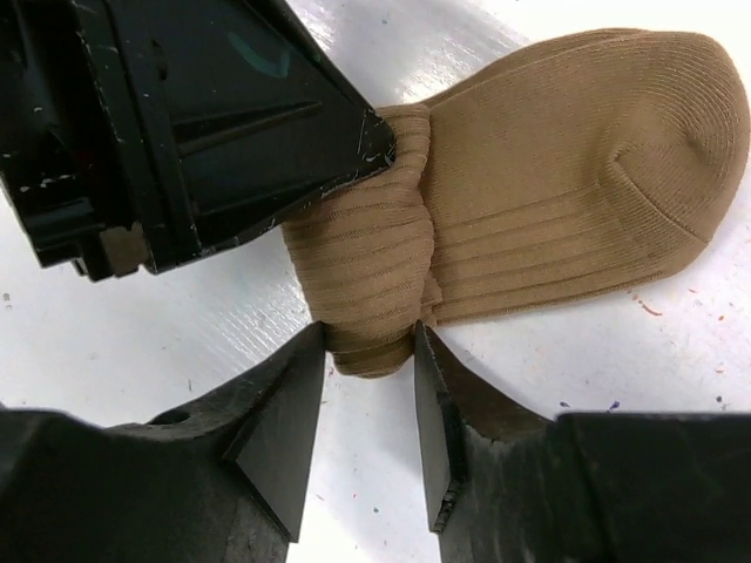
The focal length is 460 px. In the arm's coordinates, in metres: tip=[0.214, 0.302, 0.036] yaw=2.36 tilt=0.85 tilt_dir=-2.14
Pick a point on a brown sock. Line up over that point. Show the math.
Brown sock: pixel (575, 173)
Where the gripper would land: (368, 336)
Offset right in the image ≈ 0.064 m
Offset up in the image ≈ 0.052 m
Image right, in the arm's axes = (cos(yaw), sin(yaw)) = (cos(2.36), sin(2.36)) = (-0.710, 0.704)
Image up, in the arm's axes = (-sin(yaw), cos(yaw)) = (-0.704, -0.710)
Move = offset right × image right + offset up × image up = 0.064 × (-0.710, 0.704) + 0.052 × (-0.704, -0.710) = (-0.082, 0.008) m
Goal = tip + move = (0.214, 0.302) + (-0.082, 0.008) = (0.132, 0.310) m
Length of the move = √((-0.082)² + 0.008²) = 0.082 m
Lined up before moving (within 0.02 m)? 0.082 ≥ 0.02, so no
